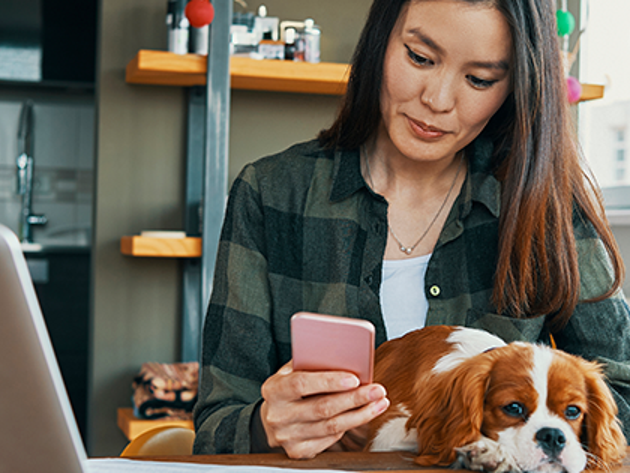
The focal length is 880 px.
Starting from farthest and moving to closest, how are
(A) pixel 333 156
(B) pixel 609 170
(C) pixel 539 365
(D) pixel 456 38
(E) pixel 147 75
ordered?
(B) pixel 609 170
(E) pixel 147 75
(A) pixel 333 156
(D) pixel 456 38
(C) pixel 539 365

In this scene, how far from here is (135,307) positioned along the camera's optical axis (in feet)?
8.92

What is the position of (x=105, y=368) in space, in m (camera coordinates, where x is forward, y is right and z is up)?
(2.72, -0.63, -0.40)

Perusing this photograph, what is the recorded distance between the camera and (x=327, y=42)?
2.78 meters

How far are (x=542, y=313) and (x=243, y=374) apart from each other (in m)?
0.37

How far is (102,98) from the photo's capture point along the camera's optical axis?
2.66 meters

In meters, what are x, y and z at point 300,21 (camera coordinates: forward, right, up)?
(2.78, -0.04, 0.67)

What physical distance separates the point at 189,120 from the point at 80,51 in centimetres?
145

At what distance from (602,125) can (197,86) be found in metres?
1.62

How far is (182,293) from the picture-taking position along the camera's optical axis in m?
2.72

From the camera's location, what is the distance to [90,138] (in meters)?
4.07

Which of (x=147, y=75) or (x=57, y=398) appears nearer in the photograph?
(x=57, y=398)

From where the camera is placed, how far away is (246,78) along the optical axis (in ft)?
8.31

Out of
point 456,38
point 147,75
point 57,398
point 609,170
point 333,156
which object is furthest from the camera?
point 609,170

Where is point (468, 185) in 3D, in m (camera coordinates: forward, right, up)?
(1.15, 0.20, 0.07)

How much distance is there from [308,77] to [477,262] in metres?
1.46

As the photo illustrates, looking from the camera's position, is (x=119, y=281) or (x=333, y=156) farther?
(x=119, y=281)

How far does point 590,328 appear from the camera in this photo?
3.36 feet

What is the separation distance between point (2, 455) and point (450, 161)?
0.87 metres

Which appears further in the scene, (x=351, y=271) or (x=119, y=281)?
(x=119, y=281)

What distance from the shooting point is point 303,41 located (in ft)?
8.31

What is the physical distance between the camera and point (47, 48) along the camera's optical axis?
3.90m

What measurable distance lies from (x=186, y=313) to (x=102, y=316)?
9.9 inches
